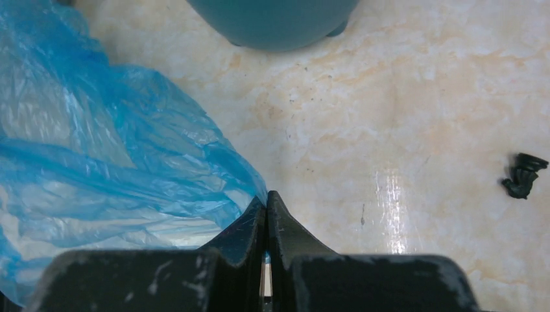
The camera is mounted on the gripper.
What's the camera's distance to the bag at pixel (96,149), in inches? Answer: Approximately 11.4 in.
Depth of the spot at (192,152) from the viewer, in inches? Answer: Approximately 11.4 in.
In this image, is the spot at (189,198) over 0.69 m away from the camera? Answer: Nope.
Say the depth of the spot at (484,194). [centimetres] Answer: Approximately 28.1 cm.
